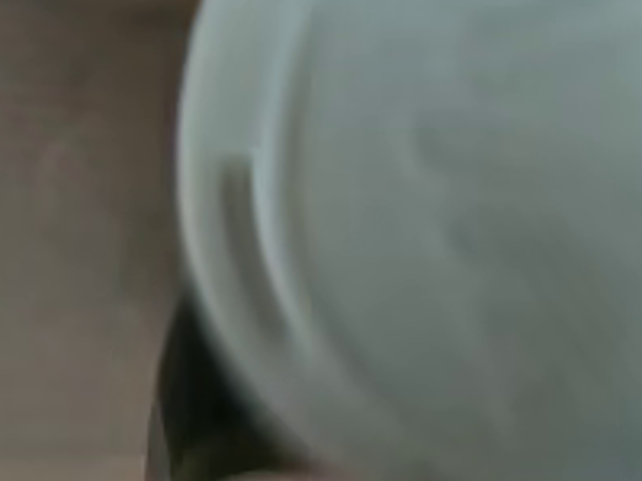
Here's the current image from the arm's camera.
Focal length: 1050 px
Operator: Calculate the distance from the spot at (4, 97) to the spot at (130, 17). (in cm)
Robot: 2.6
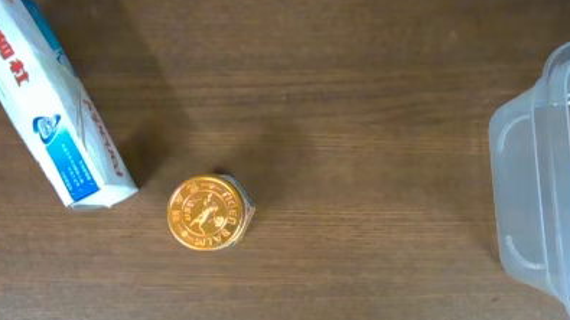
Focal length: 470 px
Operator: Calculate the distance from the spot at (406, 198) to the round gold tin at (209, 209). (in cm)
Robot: 12.5
